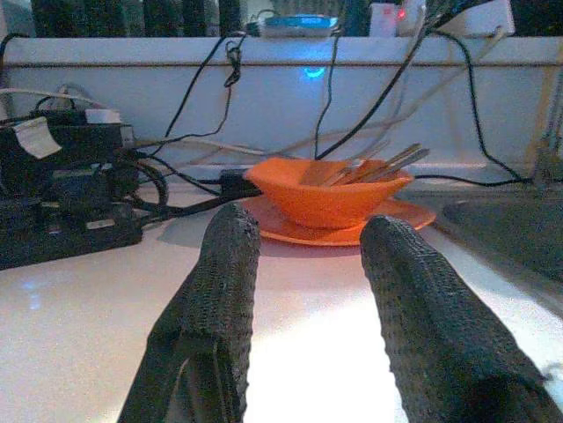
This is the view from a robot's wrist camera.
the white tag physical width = 1.6 inches
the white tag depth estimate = 18.0 inches
